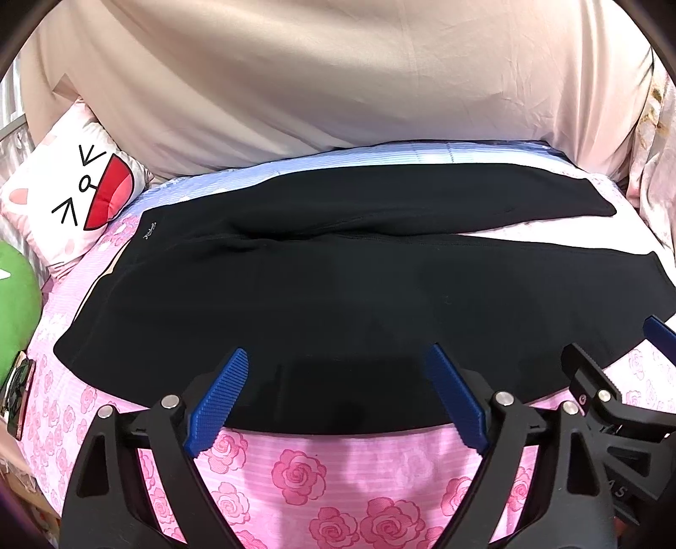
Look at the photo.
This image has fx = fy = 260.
Q: How far is the pink rose-patterned sheet @ [296, 473] from where the picture was taken in cm? Tell me briefly.
A: The camera is separated from the pink rose-patterned sheet @ [296, 473] by 13.0 centimetres.
Q: How far is the point at [421, 422] from where the picture was taken in cm? Tell me briefly.
A: The camera is separated from the point at [421, 422] by 13.7 centimetres.
Q: How far is the point at [383, 335] from where the picture was taken in cm? Tell me briefly.
A: The camera is separated from the point at [383, 335] by 18.5 centimetres.
Q: How far is the point at [441, 155] from where the picture was taken in cm? Tell me briefly.
A: The camera is separated from the point at [441, 155] by 41.9 centimetres.
Q: How far is the point at [220, 470] from where the picture was taken in cm? Tell me briefly.
A: The camera is separated from the point at [220, 470] by 13.0 centimetres.
